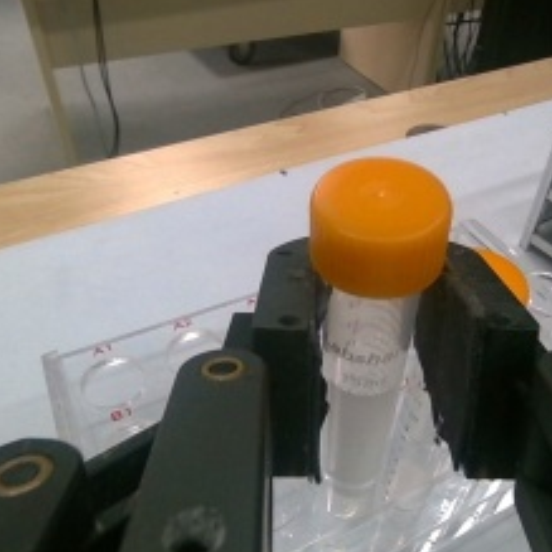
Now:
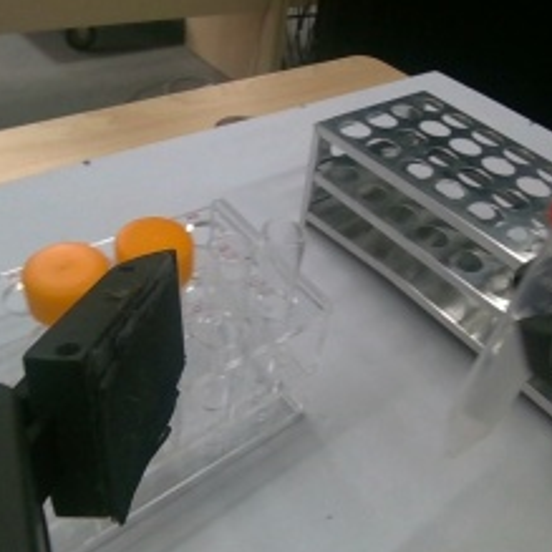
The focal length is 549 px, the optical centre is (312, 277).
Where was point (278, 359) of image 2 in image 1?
hidden
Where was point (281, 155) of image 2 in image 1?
[487, 166]
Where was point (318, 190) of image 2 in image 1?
[550, 209]
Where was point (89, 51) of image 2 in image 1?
[249, 65]
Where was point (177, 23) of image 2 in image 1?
[333, 35]
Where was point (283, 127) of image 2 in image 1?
[486, 136]
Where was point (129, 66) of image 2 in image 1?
[285, 79]
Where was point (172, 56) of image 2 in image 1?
[326, 68]
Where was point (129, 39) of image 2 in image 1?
[286, 52]
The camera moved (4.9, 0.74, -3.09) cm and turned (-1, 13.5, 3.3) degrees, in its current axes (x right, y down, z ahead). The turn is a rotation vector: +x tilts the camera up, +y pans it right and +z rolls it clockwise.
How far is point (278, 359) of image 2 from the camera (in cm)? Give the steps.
Same point in image 1: hidden, so can't triangulate
Estimated depth ≈ 22.3 cm
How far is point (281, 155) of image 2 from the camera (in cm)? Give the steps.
Same point in image 1: (487, 166)
Lens distortion: small
With the camera's turn undone = (487, 166) rotated by (1, -13.5, -3.3) degrees = (346, 155)
Parallax in x = 346 - 281 = 65 px
Pixels from centre = 346 - 312 = 34 px
Depth = (focal length · move right - pixels from centre · move ahead) / parallax = (549 · 4.9 - 34 · (-3.09)) / 65 = (2690.1 - (-105.06)) / 65 = 2795.16 / 65 = 43.0 cm
